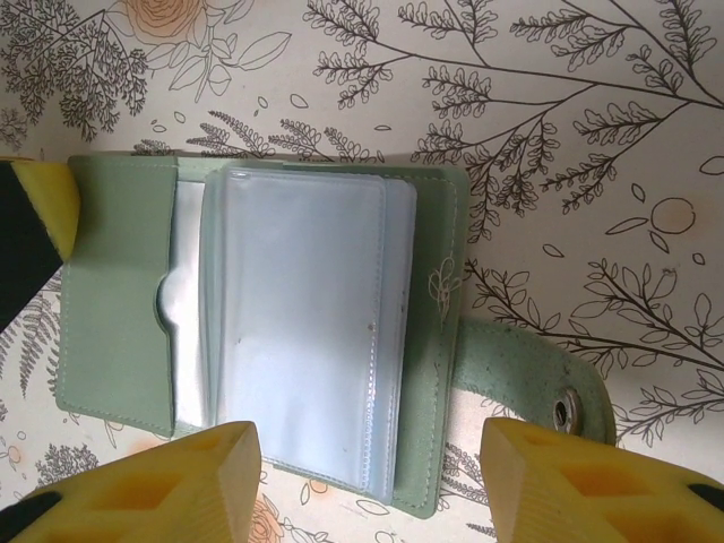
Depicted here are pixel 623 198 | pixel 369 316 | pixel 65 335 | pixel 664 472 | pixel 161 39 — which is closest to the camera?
pixel 664 472

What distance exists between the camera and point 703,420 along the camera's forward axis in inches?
4.23

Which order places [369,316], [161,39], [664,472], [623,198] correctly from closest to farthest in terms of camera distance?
1. [664,472]
2. [623,198]
3. [369,316]
4. [161,39]

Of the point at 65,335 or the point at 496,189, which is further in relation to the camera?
the point at 65,335

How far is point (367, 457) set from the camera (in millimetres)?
138

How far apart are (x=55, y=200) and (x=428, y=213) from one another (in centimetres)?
12.3

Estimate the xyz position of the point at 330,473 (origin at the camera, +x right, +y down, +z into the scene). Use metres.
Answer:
(-0.011, 0.066, 0.144)

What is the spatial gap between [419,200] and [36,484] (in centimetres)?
23.2

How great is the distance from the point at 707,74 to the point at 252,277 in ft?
0.436

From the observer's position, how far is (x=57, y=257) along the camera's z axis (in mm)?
148

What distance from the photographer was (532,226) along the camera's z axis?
0.382 feet

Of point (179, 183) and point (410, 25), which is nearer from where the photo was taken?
point (410, 25)

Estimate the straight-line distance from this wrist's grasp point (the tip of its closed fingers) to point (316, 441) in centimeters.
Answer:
5.7

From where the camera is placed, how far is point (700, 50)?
0.324 feet

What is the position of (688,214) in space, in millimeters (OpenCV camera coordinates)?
(77, -13, 103)

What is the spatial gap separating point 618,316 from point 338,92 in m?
0.099

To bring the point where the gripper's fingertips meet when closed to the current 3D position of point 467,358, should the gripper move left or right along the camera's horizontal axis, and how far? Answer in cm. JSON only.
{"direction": "right", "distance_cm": 2.8}

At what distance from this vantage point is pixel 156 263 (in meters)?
0.163

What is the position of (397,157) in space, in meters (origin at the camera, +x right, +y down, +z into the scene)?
(0.009, -0.033, 0.128)

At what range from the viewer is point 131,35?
15.8cm

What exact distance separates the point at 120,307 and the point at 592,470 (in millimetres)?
169

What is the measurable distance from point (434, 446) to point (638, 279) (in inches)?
2.90

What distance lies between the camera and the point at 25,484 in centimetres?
21.7

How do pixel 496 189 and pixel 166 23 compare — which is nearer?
pixel 496 189

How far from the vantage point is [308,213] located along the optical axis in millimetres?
136

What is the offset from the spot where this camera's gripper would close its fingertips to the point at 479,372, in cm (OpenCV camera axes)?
(3.1, -0.7, 3.2)

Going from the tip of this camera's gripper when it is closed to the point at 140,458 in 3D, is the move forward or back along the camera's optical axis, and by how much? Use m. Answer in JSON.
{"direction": "back", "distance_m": 0.019}
